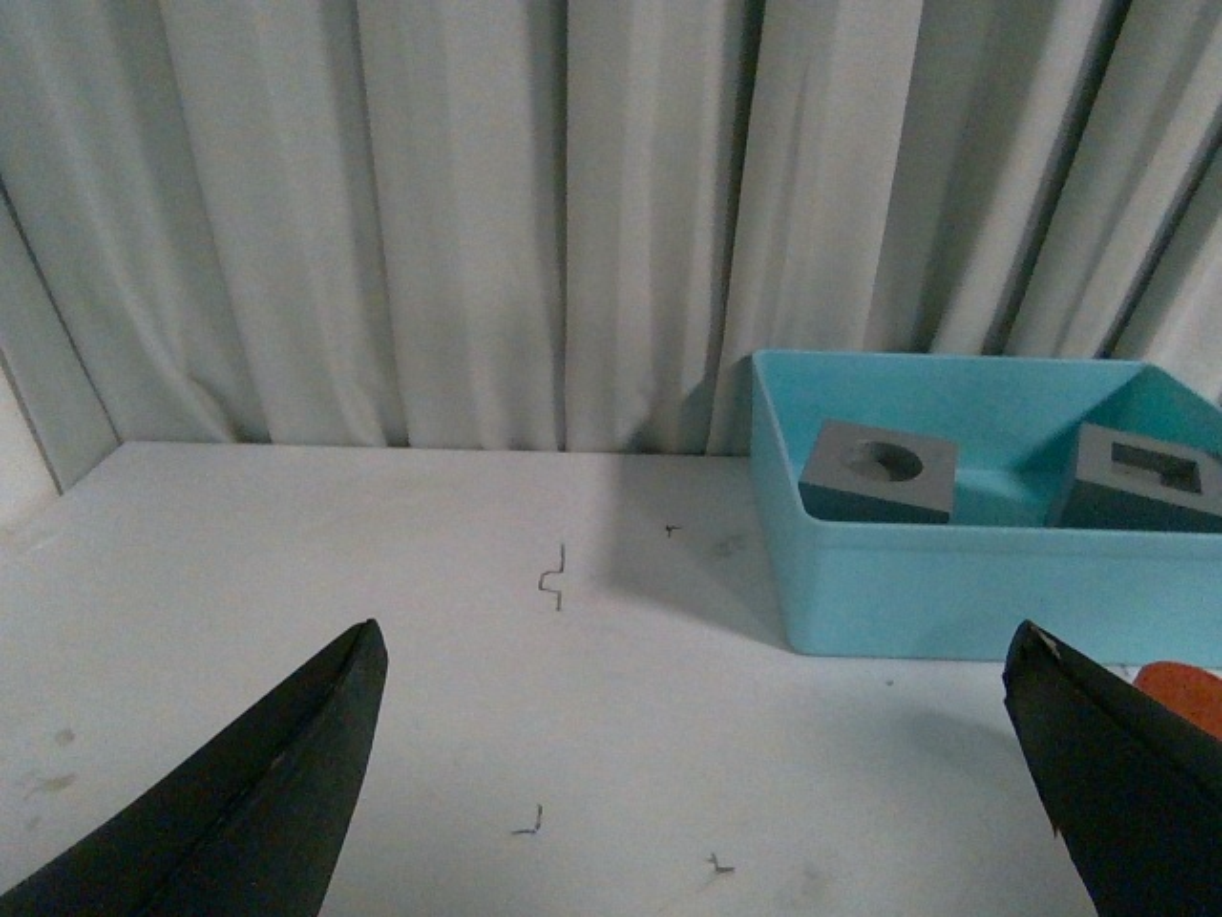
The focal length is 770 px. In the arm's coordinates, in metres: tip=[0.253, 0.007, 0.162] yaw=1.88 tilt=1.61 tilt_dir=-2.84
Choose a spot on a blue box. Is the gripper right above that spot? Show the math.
Blue box: pixel (898, 591)
Where the gripper would land: below the picture
Error right in the picture ≈ 0.158 m
Error up in the picture ≈ 0.259 m
Picture right, in the arm's axes = (cos(yaw), sin(yaw)) = (cos(1.88), sin(1.88)) = (-0.304, 0.953)
Picture up, in the arm's axes = (-sin(yaw), cos(yaw)) = (-0.953, -0.304)
Move = error right · picture right + error up · picture up = 0.158 · (-0.304, 0.953) + 0.259 · (-0.953, -0.304) = (-0.295, 0.072) m
Goal = tip + move = (0.253, 0.007) + (-0.295, 0.072) = (-0.042, 0.079) m
Length of the move = √((-0.295)² + 0.072²) = 0.304 m
Lined up (within 0.02 m)? 0.304 ≥ 0.02, so no
